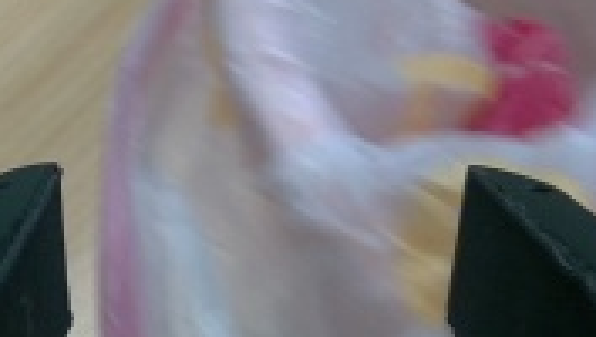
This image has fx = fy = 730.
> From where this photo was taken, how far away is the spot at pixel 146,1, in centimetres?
47.7cm.
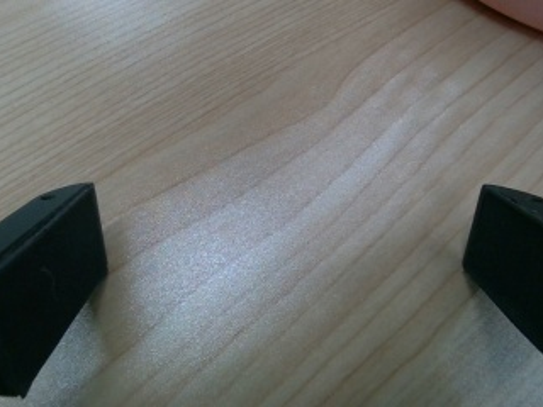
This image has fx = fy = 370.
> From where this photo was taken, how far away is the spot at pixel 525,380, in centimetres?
8.8cm.
